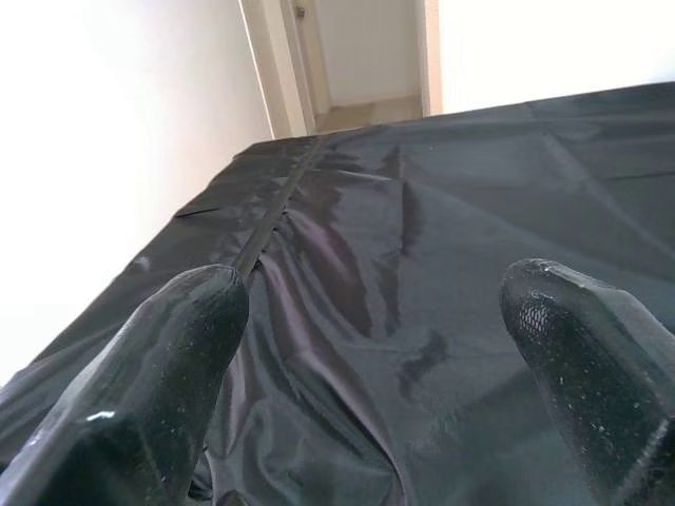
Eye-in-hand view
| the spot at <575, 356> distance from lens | 7 cm |
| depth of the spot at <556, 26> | 66 cm |
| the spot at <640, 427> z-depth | 6 cm |
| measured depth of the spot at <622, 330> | 7 cm |
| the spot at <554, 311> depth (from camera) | 8 cm |
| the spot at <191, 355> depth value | 7 cm |
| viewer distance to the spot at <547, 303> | 8 cm |
